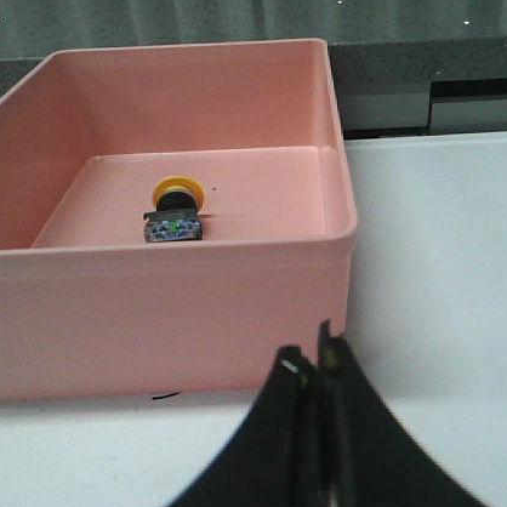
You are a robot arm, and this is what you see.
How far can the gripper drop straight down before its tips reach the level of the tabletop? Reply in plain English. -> The drop is 158 millimeters.
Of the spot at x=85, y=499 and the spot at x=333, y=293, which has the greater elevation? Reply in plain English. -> It's the spot at x=333, y=293.
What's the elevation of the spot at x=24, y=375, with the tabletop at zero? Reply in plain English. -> It's 22 millimeters up.
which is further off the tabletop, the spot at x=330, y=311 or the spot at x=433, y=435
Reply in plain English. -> The spot at x=330, y=311 is higher.
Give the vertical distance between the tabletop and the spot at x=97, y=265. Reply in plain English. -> Its height is 92 millimeters.
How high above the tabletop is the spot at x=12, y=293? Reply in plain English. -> It's 78 millimeters up.
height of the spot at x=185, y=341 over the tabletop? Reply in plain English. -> Its height is 41 millimeters.
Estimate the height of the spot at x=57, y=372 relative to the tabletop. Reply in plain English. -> It's 23 millimeters up.
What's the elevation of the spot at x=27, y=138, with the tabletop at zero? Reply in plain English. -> It's 67 millimeters up.
